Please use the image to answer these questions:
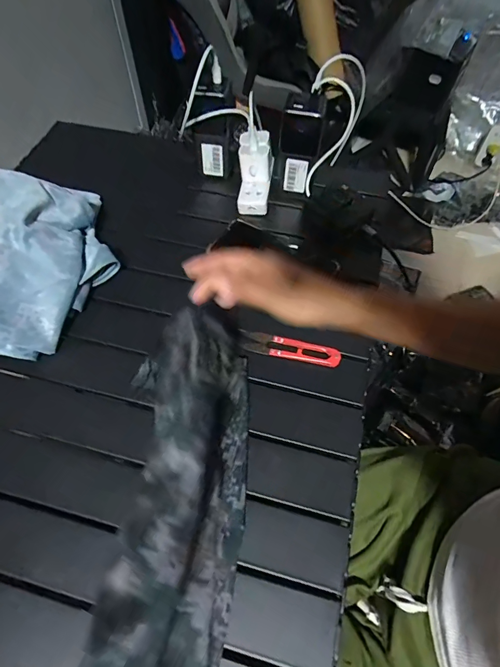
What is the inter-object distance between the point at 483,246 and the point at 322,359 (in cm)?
96.6

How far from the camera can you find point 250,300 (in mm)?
338

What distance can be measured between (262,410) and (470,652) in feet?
0.820

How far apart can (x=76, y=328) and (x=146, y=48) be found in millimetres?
890

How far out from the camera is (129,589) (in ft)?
0.823

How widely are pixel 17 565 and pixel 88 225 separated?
38.2cm

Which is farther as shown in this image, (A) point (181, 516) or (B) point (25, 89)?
(B) point (25, 89)

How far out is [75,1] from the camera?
1.120 m

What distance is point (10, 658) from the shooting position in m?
0.300

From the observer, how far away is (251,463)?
0.375 m

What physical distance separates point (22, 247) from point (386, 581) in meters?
0.537

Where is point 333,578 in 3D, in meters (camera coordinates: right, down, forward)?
(0.073, 0.214, 0.331)

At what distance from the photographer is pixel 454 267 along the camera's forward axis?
3.573 feet

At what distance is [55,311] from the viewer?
1.413ft

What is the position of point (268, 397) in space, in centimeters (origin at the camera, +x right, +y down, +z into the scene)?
(2.1, 7.0, 41.5)

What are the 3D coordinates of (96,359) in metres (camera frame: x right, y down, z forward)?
(-0.180, 0.030, 0.446)

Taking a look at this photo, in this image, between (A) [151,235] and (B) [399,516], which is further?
(A) [151,235]

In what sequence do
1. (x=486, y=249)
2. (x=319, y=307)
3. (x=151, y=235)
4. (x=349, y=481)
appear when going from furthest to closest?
(x=486, y=249) > (x=151, y=235) > (x=349, y=481) > (x=319, y=307)

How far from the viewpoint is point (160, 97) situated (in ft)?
3.543

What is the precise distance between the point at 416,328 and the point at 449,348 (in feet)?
0.133

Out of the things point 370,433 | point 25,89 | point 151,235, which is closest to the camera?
point 151,235

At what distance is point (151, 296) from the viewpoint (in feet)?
1.576
